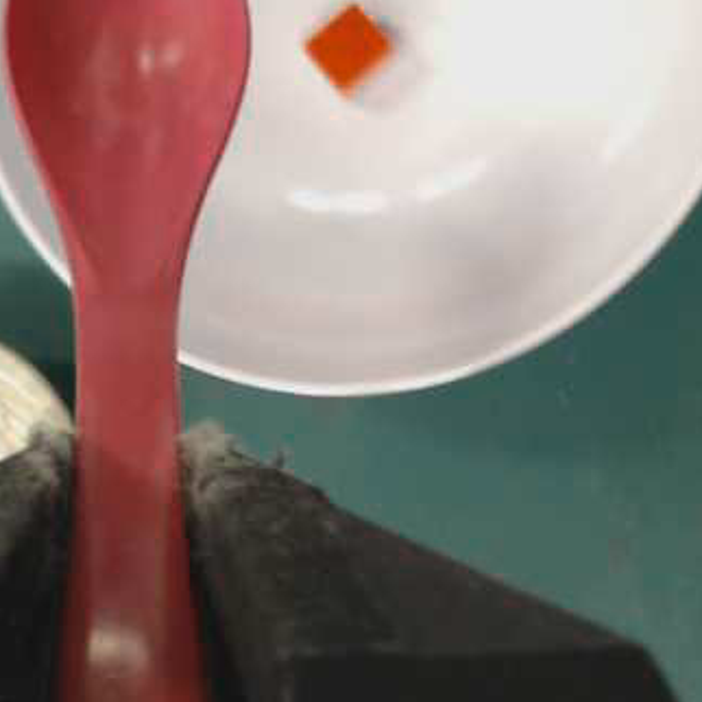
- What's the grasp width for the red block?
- 15 mm
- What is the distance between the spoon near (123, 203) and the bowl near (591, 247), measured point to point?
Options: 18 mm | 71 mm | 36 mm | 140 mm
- 140 mm
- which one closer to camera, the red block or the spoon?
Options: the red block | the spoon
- the spoon
